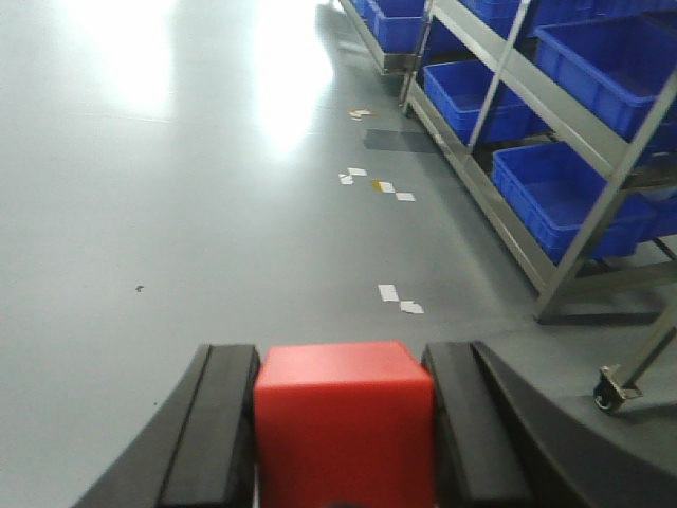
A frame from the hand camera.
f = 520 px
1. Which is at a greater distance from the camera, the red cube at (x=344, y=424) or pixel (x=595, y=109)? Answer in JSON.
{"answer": "pixel (x=595, y=109)"}
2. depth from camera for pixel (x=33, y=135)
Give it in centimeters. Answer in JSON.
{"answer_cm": 183.7}
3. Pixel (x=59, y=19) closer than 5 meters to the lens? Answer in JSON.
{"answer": true}
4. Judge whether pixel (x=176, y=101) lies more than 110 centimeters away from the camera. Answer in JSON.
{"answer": true}
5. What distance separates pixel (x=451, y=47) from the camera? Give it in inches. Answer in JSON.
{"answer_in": 96.6}
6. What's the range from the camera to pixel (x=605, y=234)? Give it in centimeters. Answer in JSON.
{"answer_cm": 151.6}
